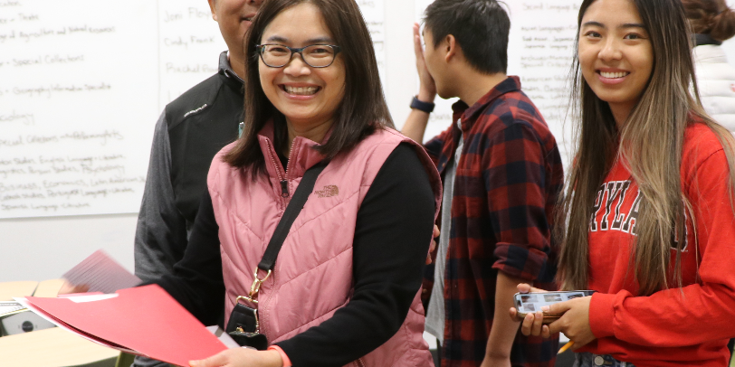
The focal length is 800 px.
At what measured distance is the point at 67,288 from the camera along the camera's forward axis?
1.27 meters

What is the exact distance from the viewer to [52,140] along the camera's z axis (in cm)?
435

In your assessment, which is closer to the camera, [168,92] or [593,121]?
[593,121]

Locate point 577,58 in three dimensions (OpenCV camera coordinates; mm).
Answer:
(398, -238, 1492)

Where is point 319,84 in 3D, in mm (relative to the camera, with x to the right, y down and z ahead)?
(-72, -153, 1252)

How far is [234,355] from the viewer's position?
1.08 meters

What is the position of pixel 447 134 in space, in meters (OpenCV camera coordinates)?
(0.22, -0.14, 2.22)

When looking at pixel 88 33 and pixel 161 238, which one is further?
pixel 88 33

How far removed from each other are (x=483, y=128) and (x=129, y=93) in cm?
286

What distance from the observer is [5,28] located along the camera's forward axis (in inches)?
170

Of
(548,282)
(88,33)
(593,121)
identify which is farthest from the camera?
(88,33)

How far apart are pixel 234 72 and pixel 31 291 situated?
2.34 meters

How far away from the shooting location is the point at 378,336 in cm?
115

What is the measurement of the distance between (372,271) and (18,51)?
147 inches

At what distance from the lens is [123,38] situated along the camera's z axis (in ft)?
14.2

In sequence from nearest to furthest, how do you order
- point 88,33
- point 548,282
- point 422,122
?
point 548,282
point 422,122
point 88,33

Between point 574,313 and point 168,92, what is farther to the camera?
point 168,92

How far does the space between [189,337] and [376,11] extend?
3.46 meters

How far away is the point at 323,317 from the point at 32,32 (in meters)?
3.69

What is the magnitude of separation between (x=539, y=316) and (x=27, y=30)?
3766 mm

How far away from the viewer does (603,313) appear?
4.15 ft

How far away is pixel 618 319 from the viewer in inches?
49.1

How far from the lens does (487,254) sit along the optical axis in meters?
1.99
